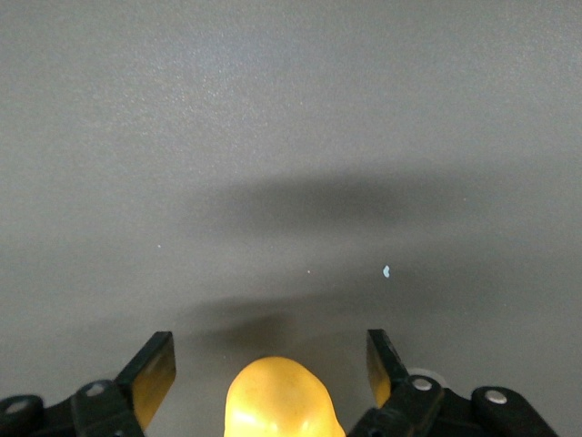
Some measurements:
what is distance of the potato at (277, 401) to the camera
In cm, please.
16.5 centimetres.
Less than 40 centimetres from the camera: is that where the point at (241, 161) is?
Yes.
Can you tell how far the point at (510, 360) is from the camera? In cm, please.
21.0 centimetres.
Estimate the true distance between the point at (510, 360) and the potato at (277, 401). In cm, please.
14.5 centimetres.
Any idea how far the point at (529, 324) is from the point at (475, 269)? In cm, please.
5.0 centimetres.
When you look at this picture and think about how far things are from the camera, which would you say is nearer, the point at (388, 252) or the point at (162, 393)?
The point at (162, 393).
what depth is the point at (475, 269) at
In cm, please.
19.8 centimetres.
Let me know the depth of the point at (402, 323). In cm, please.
20.3 centimetres.
